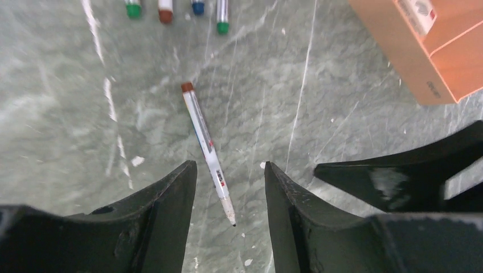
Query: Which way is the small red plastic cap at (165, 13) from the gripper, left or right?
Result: left
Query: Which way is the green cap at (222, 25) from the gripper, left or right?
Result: left
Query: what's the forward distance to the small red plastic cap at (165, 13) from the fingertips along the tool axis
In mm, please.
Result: 107 mm
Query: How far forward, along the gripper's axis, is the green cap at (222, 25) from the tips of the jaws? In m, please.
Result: 0.120 m
